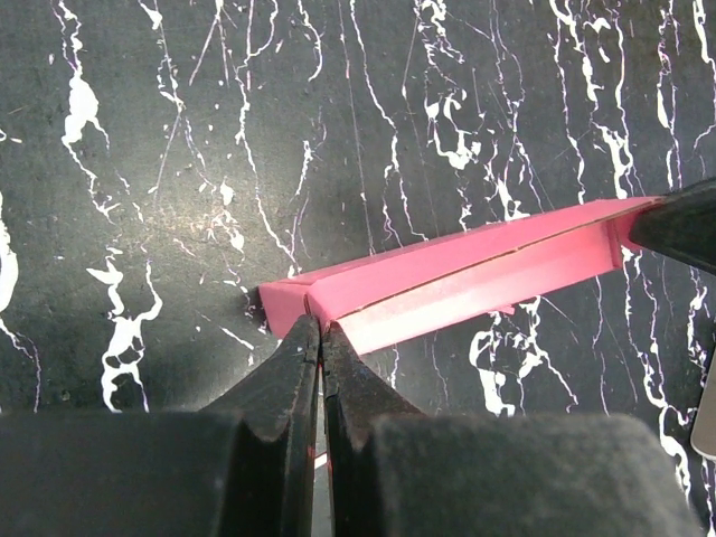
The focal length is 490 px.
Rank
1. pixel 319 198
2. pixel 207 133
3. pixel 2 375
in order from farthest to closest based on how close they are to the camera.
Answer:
pixel 319 198
pixel 207 133
pixel 2 375

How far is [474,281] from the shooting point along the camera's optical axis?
171mm

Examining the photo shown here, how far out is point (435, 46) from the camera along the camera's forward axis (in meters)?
0.27

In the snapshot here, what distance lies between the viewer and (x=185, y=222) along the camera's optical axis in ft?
0.69

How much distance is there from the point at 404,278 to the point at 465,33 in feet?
0.63

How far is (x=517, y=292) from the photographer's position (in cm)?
17.9

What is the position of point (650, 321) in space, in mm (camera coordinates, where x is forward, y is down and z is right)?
(342, 37, 200)

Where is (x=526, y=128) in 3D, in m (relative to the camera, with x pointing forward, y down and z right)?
(0.298, -0.084, 0.101)

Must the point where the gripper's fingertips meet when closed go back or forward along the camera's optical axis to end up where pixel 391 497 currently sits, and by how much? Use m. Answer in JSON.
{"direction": "back", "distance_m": 0.116}

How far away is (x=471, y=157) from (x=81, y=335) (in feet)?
0.72

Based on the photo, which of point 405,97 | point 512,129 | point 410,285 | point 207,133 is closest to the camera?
point 410,285

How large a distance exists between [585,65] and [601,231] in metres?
0.19

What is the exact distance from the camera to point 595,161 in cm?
32.4

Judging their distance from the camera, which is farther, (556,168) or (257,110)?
(556,168)

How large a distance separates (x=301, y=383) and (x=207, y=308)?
13.1cm

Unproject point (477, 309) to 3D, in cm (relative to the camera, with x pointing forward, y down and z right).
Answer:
(17.4, 1.4, 4.2)

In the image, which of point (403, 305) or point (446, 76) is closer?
point (403, 305)

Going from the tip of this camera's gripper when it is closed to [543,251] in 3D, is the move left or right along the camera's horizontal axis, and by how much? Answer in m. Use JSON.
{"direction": "right", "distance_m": 0.079}

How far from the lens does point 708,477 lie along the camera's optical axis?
0.36 m

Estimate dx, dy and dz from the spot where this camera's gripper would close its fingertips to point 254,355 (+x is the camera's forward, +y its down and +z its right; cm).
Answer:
(7.2, 2.1, -3.6)

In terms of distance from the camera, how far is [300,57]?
9.29 inches

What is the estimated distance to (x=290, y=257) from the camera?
0.23m

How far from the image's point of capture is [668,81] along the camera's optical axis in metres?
0.36

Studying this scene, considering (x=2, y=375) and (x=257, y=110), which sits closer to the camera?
(x=2, y=375)

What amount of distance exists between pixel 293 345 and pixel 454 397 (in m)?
0.17

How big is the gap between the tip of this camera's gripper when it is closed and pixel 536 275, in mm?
85

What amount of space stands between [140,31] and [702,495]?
46.2cm
